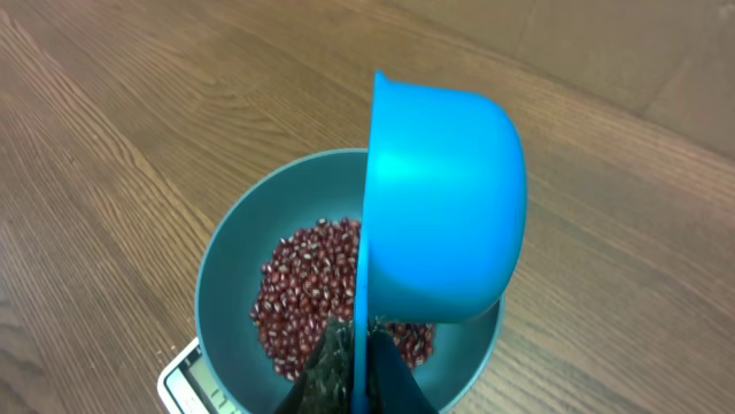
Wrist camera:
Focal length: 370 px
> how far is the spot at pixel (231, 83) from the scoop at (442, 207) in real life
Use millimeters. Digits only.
421
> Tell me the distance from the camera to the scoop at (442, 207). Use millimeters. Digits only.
96
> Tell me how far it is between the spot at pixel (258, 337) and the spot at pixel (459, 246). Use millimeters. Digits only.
181
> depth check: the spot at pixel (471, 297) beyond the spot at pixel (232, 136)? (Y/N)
N.
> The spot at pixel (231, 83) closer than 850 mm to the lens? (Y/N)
Y.
